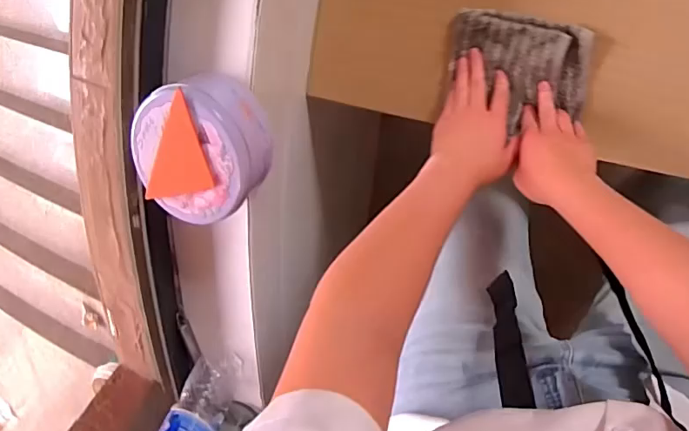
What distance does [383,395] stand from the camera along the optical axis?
1.067ft

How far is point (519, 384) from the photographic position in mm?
407

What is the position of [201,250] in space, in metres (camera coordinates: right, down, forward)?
(-0.175, 0.046, 0.633)

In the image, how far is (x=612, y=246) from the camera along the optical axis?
378mm

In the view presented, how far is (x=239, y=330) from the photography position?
664 mm

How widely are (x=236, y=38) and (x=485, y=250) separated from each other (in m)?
0.35

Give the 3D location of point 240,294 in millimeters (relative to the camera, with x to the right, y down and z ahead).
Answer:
(-129, 97, 637)

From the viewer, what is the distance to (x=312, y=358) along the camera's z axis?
320 mm

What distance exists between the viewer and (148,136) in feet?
1.62

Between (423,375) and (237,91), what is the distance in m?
0.32

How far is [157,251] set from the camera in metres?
0.62

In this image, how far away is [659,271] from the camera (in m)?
0.33

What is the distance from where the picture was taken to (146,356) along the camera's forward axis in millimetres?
786

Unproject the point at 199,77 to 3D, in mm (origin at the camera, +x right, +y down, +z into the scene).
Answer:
(-149, -127, 509)
